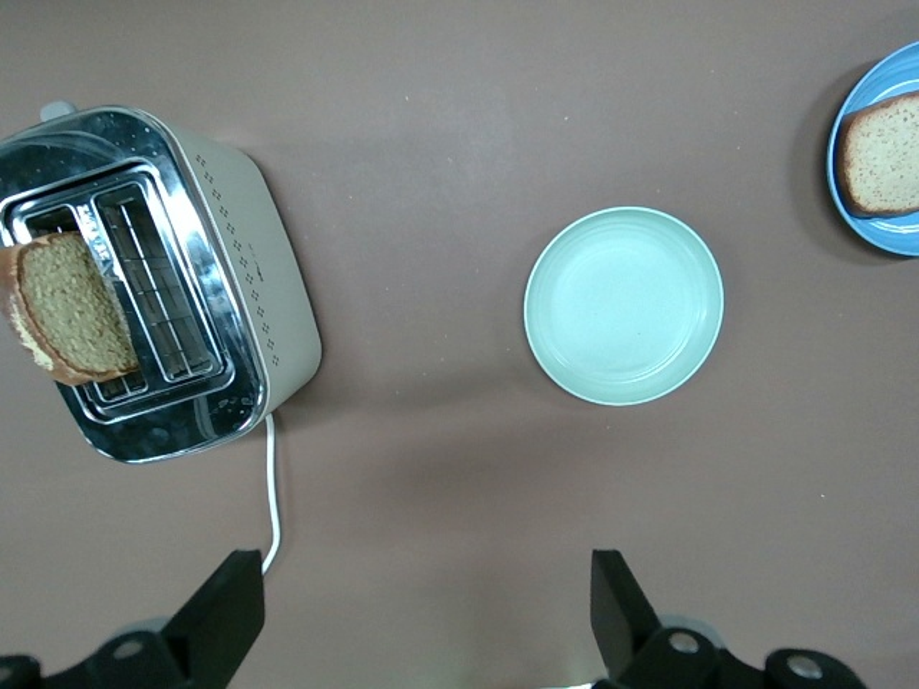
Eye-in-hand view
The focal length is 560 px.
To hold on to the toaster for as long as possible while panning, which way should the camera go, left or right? Left.
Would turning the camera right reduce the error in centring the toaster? No.
